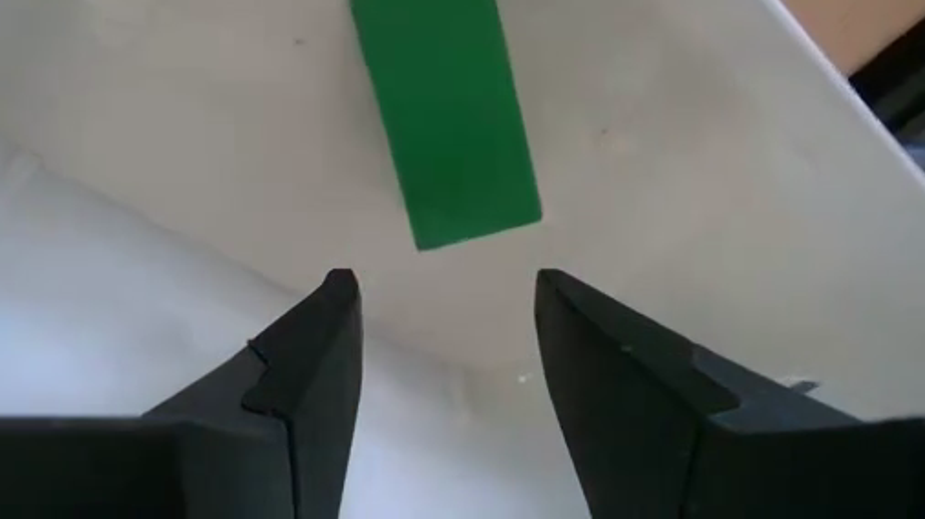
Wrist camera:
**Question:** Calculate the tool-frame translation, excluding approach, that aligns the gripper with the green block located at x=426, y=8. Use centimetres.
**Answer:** left: 0.2 cm / up: 5.0 cm

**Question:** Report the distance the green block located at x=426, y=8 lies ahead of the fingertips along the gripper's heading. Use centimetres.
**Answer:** about 3.3 cm

